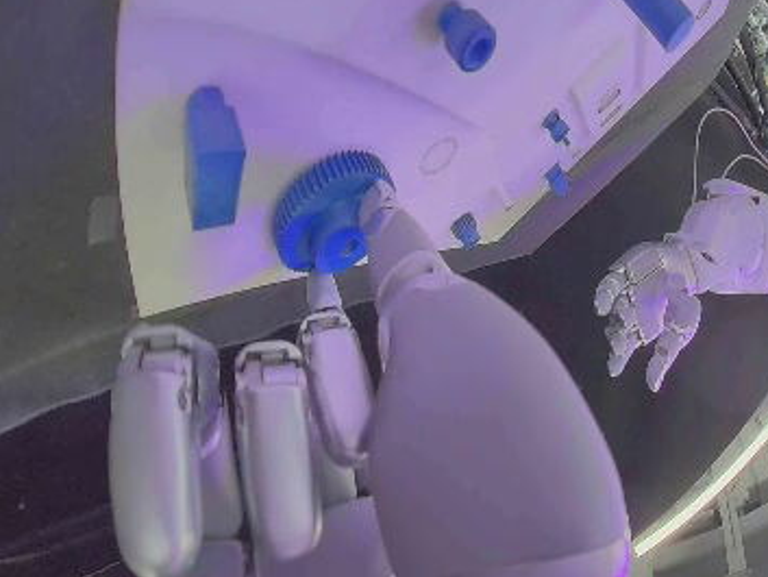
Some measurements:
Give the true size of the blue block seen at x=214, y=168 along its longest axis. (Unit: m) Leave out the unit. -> 0.029
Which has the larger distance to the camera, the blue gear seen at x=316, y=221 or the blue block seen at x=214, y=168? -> blue gear
